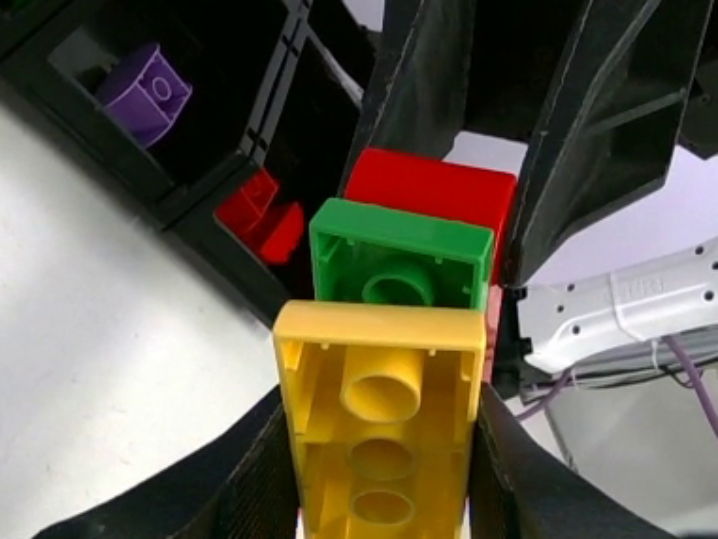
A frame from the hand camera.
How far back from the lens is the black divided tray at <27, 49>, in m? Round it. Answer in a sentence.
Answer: From the lens, the black divided tray at <27, 49> is about 0.36 meters away.
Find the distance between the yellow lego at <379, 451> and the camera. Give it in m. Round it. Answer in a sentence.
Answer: In this image, the depth of the yellow lego at <379, 451> is roughly 0.12 meters.
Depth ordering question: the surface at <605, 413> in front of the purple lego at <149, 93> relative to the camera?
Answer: No
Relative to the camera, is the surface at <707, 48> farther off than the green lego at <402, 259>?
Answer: Yes
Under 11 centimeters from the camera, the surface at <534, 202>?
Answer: No
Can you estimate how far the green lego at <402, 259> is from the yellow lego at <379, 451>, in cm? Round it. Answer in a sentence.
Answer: The estimated distance from the green lego at <402, 259> to the yellow lego at <379, 451> is 3 centimeters.
